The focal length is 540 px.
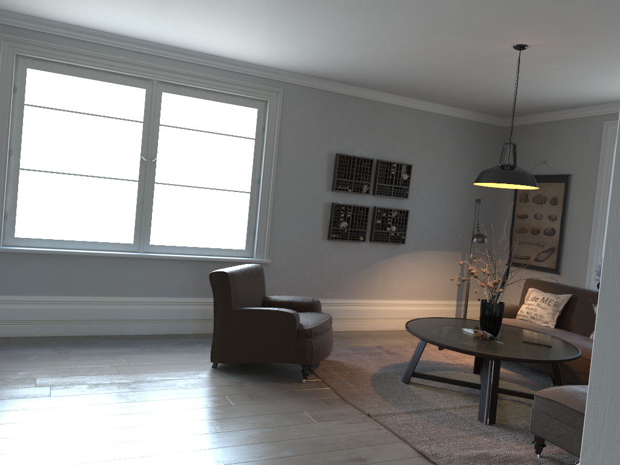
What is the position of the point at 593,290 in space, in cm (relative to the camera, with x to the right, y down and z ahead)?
(271, 59, 512)

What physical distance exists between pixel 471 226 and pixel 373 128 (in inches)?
74.4

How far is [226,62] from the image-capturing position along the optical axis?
17.3ft

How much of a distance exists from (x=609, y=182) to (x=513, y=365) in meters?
2.19

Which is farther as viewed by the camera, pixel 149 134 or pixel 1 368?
pixel 149 134

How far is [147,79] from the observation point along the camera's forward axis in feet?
16.7

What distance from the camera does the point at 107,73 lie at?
493 centimetres

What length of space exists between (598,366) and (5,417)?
122 inches

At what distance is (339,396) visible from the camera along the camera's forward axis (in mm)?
3937

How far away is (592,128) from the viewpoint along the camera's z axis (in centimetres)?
586

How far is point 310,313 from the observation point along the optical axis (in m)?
4.65

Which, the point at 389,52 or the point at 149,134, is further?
the point at 149,134

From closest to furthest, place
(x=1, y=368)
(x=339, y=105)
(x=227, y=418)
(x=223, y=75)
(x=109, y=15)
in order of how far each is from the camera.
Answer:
1. (x=227, y=418)
2. (x=1, y=368)
3. (x=109, y=15)
4. (x=223, y=75)
5. (x=339, y=105)

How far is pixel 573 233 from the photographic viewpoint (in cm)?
599

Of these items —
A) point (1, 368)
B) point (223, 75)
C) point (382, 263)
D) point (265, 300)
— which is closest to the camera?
point (1, 368)

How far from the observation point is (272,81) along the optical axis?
5.57 m

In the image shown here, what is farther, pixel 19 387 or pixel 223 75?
pixel 223 75

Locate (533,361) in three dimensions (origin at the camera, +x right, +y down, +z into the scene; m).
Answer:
(1.48, 0.88, 3.57)

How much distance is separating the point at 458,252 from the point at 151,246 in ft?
12.4

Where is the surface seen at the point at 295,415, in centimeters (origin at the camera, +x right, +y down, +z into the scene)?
(-10, 121, 350)

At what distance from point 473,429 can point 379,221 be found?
9.91 ft

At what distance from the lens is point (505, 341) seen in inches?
160

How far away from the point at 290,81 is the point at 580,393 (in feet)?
13.1
